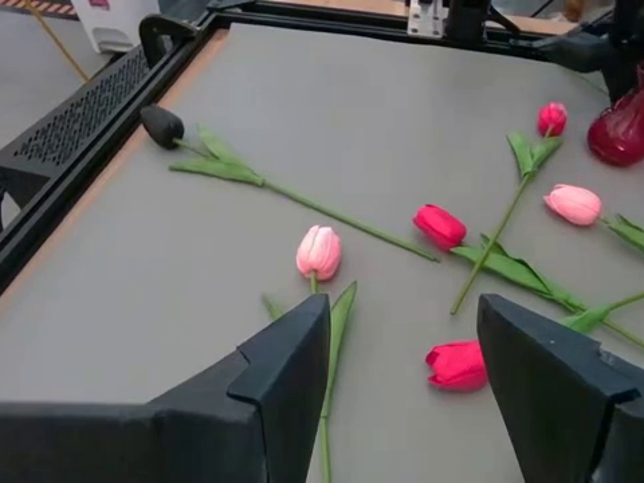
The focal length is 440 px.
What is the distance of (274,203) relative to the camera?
413mm

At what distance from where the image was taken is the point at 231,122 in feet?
1.626

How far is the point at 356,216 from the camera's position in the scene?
0.399 m

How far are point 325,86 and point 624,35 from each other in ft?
1.106

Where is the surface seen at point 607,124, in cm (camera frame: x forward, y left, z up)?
(43.4, -30.5, 12.6)

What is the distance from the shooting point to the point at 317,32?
0.636 m

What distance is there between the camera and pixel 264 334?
82mm

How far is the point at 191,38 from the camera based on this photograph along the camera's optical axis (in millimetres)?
598

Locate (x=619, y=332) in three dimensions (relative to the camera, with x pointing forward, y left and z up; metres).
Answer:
(0.312, -0.230, -0.070)

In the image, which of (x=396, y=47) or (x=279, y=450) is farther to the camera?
(x=396, y=47)

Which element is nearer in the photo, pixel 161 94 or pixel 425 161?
pixel 425 161

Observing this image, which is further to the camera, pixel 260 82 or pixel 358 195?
pixel 260 82

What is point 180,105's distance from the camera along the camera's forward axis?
0.520 meters

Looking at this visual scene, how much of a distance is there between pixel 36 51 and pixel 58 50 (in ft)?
0.322

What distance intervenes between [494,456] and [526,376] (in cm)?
22.3

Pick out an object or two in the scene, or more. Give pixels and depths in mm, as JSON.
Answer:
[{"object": "pink tulip", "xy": [318, 250], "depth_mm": 342}]

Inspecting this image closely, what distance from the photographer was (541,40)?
0.600m

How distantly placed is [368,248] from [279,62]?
0.333 m
